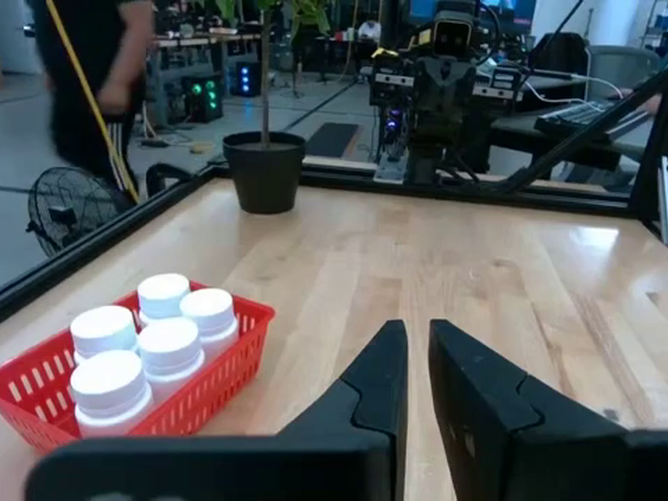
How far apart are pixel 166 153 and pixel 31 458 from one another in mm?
3585

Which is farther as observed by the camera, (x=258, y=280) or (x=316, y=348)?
(x=258, y=280)

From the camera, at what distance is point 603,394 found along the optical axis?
341mm

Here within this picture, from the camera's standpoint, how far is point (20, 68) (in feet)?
16.73

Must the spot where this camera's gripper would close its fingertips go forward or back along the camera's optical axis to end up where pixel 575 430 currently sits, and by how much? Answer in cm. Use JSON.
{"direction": "back", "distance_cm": 5.4}

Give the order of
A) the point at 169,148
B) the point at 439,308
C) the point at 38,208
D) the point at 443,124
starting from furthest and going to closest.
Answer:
1. the point at 169,148
2. the point at 38,208
3. the point at 443,124
4. the point at 439,308

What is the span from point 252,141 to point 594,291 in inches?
20.07

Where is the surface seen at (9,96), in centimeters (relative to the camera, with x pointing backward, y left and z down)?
(-533.1, 360.6, -171.5)

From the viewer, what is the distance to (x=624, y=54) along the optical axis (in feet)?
5.67

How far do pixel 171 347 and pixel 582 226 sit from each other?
2.016 ft

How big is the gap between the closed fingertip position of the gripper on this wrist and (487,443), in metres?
0.04

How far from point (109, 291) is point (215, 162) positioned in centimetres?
39.7

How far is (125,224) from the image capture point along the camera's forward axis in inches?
23.18

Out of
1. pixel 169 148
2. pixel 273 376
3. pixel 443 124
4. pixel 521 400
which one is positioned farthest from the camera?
pixel 169 148

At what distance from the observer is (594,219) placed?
68.1 cm

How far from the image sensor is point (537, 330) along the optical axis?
41.9 cm

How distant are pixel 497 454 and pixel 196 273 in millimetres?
477

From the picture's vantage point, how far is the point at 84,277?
49.6cm

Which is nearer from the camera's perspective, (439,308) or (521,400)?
(521,400)

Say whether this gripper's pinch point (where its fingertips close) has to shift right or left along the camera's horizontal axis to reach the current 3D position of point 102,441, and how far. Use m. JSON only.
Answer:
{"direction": "left", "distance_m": 0.038}

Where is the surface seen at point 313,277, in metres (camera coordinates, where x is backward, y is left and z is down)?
(-0.505, 0.021, 0.030)

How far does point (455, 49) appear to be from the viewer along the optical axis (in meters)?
0.56

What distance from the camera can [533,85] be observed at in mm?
1163

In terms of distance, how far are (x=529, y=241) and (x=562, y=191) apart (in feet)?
0.67

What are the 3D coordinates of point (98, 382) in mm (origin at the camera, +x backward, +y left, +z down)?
(-255, 128, 72)

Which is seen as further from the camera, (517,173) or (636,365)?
(517,173)

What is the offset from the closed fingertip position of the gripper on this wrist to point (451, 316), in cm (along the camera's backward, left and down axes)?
(-33.2, -9.8, 4.5)
